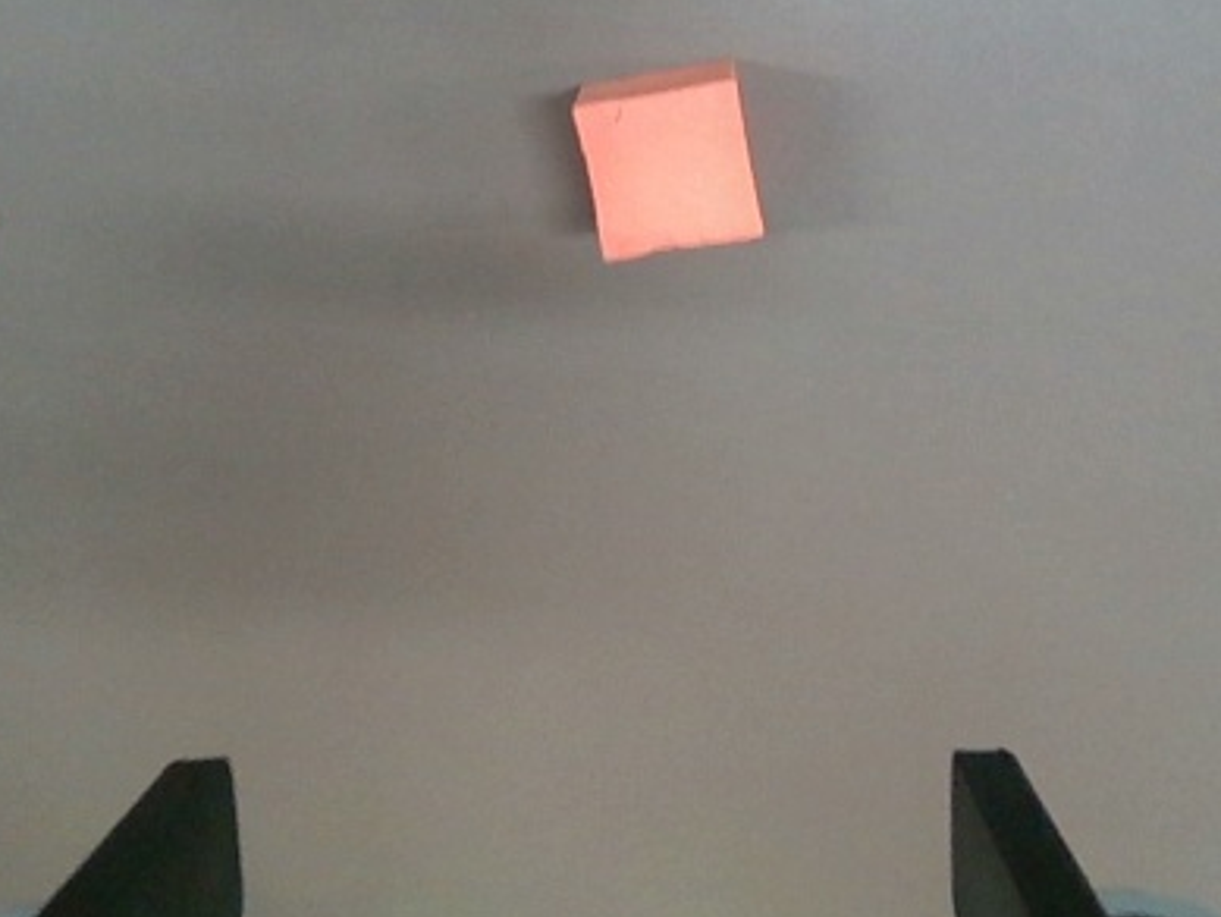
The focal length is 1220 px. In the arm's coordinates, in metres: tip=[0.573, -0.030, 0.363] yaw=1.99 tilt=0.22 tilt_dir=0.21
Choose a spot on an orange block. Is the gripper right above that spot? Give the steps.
Orange block: at (663, 130)
Spot straight below the gripper: (675, 218)
Gap right in the image ≈ -0.004 m
Gap up in the image ≈ 0.033 m
Image right, in the arm's axes = (cos(yaw), sin(yaw)) = (cos(1.99), sin(1.99)) = (-0.407, 0.913)
Image up, in the arm's axes = (-sin(yaw), cos(yaw)) = (-0.913, -0.407)
Move = gap right · image right + gap up · image up = -0.004 · (-0.407, 0.913) + 0.033 · (-0.913, -0.407) = (-0.029, -0.017) m
New position = tip + move = (0.573, -0.030) + (-0.029, -0.017) = (0.544, -0.047) m
Distance to move = √((-0.029)² + (-0.017)²) = 0.034 m
Lined up (within 0.02 m)? 0.034 ≥ 0.02, so no
